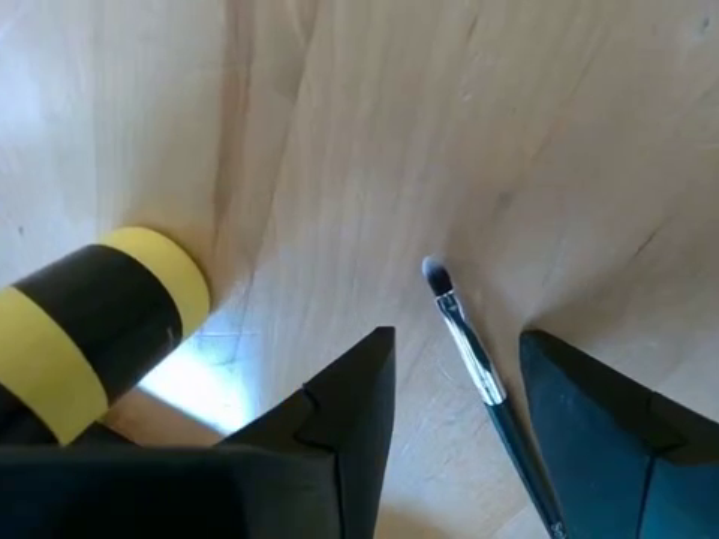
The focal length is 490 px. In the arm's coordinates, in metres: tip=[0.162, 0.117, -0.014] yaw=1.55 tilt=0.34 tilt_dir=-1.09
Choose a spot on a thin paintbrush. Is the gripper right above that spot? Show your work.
Thin paintbrush: at (475, 360)
Where the gripper would land: (468, 345)
Offset right in the picture ≈ 0.002 m
Offset up in the picture ≈ -0.004 m
Picture right, in the arm's axes = (cos(yaw), sin(yaw)) = (cos(1.55), sin(1.55)) = (0.021, 1.000)
Picture up, in the arm's axes = (-sin(yaw), cos(yaw)) = (-1.000, 0.021)
Move = offset right * picture right + offset up * picture up = 0.002 * (0.021, 1.000) + (-0.004) * (-1.000, 0.021) = (0.004, 0.002) m
Goal = tip + move = (0.162, 0.117) + (0.004, 0.002) = (0.166, 0.119) m
Length of the move = sqrt(0.004^2 + 0.002^2) = 0.004 m
Lined up (within 0.02 m)? 0.004 < 0.02, so yes
